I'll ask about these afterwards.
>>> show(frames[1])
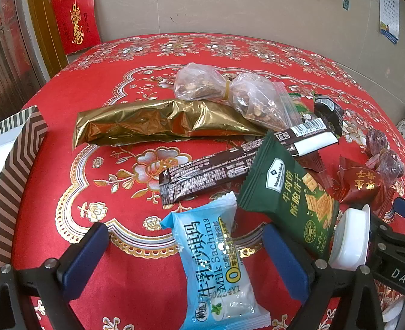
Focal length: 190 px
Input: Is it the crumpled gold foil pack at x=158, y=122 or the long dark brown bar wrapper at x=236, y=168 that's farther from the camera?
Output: It would be the crumpled gold foil pack.
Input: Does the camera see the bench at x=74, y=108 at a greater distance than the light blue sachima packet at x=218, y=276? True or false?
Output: true
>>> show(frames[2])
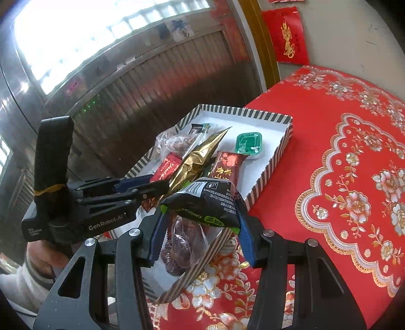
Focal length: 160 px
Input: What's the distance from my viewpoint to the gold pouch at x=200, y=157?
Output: The gold pouch at x=200, y=157 sits about 0.240 meters away.
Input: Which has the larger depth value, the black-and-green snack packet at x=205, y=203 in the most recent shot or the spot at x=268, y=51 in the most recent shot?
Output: the spot at x=268, y=51 in the most recent shot
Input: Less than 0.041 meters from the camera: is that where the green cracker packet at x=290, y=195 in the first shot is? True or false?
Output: false
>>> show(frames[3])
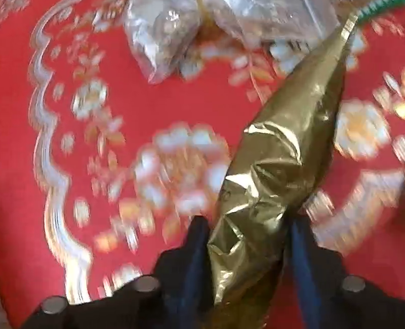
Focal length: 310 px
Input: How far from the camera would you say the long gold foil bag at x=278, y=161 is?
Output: Its depth is about 0.107 meters.
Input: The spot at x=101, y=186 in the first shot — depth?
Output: It's roughly 0.127 meters from the lens.
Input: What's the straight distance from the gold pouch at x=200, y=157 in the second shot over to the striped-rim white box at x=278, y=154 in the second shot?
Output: It comes to 0.118 meters.
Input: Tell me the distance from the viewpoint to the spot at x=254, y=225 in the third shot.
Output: 0.103 meters, roughly.
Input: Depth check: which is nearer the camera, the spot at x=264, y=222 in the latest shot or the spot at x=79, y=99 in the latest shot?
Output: The spot at x=264, y=222 in the latest shot is closer to the camera.
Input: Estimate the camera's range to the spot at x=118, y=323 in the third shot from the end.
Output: 0.070 meters or so.
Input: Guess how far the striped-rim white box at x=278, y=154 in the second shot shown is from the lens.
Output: It's 0.202 meters away.
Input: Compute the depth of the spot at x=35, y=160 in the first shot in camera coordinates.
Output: Around 0.138 meters.
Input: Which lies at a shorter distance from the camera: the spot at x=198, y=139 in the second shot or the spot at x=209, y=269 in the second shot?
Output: That's the spot at x=209, y=269 in the second shot.
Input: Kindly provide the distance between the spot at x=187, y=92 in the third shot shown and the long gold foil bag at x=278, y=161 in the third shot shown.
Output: Straight line: 0.078 meters.
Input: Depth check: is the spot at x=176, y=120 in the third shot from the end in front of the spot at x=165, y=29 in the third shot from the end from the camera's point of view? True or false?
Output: true
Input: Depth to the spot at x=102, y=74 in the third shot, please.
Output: Close to 0.188 meters.
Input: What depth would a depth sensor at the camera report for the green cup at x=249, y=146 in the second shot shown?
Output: It's 0.234 meters away.
